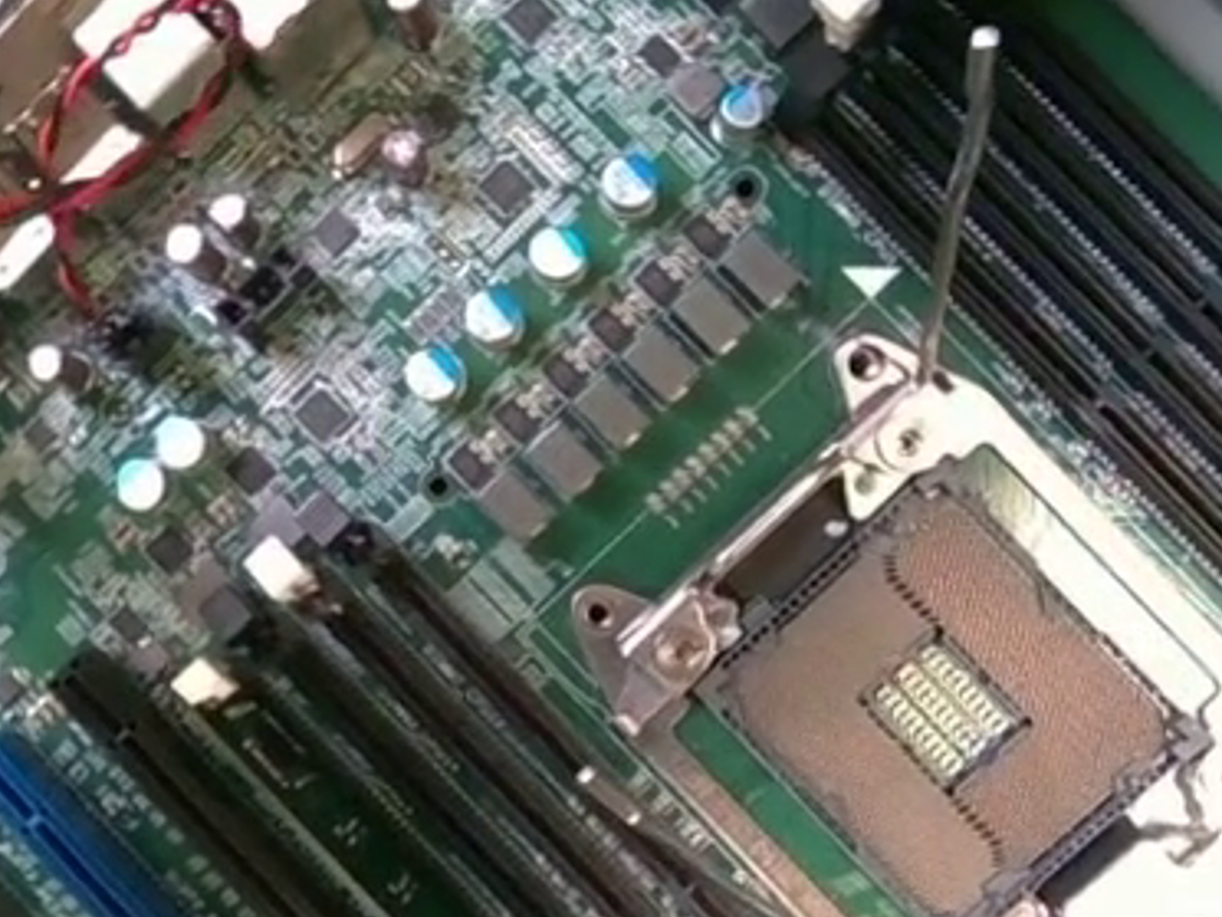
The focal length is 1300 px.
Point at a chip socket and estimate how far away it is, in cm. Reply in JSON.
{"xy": [931, 688], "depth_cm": 20.2}
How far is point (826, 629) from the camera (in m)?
0.20
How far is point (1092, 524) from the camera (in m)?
0.20
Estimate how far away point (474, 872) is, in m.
0.21
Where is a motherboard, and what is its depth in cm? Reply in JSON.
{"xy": [491, 606], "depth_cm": 20.9}
